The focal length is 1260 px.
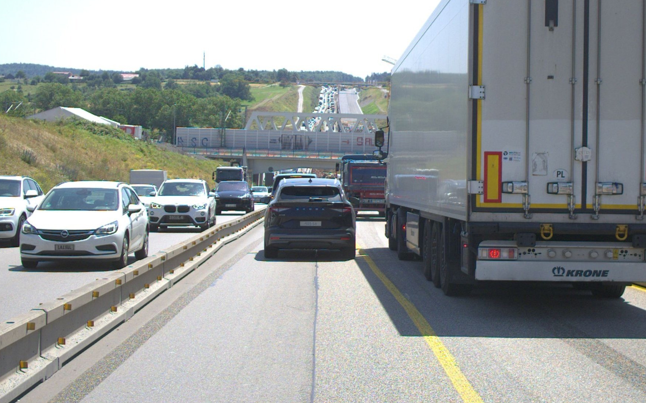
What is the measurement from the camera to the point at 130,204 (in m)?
23.8

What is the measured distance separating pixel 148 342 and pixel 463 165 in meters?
5.27

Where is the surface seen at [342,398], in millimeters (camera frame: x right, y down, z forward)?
(135, 1367, 8799)

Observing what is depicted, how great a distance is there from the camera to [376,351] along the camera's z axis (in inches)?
442

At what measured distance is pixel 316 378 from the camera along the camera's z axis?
9.82 meters

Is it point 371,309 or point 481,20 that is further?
point 371,309

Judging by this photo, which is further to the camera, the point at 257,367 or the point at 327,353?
the point at 327,353

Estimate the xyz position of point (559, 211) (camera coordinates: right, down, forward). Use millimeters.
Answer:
(2529, 106, 13503)

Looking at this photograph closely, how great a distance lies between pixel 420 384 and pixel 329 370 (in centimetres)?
98

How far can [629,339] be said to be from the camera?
12521 millimetres

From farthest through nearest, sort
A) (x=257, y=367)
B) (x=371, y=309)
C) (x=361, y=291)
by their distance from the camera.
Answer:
(x=361, y=291) > (x=371, y=309) > (x=257, y=367)

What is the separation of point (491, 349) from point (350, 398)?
2906 millimetres

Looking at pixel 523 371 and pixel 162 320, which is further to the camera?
pixel 162 320

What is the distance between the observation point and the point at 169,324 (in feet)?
43.5

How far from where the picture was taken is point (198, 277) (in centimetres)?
1955

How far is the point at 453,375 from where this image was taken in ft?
32.8

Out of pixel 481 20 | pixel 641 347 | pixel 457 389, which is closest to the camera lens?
pixel 457 389

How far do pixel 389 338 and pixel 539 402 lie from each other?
11.5ft

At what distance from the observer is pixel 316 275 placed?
804 inches

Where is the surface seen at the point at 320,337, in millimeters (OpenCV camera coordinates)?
(-28, 1314, 12244)

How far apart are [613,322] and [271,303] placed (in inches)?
165

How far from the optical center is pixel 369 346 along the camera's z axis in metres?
11.8

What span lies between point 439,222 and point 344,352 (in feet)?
28.1
